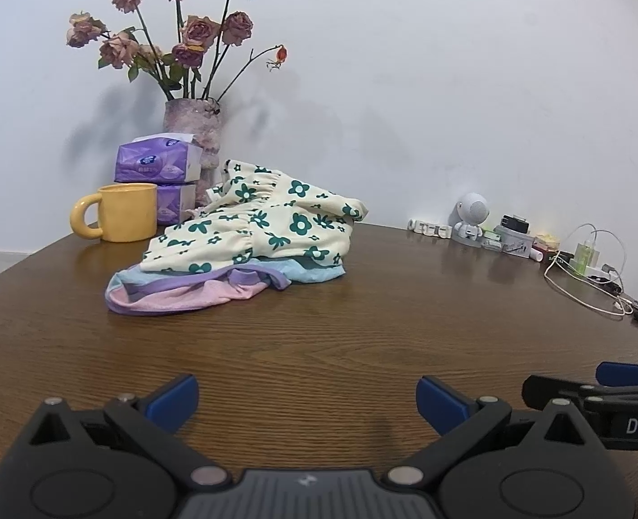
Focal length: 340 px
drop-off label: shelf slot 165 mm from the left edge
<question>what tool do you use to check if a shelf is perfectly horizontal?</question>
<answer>a spirit level</answer>
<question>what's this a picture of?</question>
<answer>it's a wooden table with a pile of folded fabric, a mug, tissue packs, a vase of flowers and some small electronics, with black gripper jaws at the bottom.</answer>
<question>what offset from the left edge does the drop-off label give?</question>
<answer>the label says 165 mm.</answer>
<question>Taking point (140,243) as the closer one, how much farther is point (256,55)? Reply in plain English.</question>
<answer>Looks like 0.240 m.</answer>
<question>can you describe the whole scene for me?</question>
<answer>a dark brown table stands against a plain pale wall, with a stack of soft cloth, a yellow mug, purple packs and a vase of dusky pink flowers on the left. on the right there's a small white camera-like device, some little gadgets and a looped white cable. a black gripper with blue pads fills the bottom edge.</answer>
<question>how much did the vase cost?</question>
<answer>can't tell from the photo</answer>
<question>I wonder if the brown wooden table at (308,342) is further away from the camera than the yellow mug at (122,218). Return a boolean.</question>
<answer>False</answer>
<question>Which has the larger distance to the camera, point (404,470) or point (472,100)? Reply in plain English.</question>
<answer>Point (472,100) is farther.</answer>
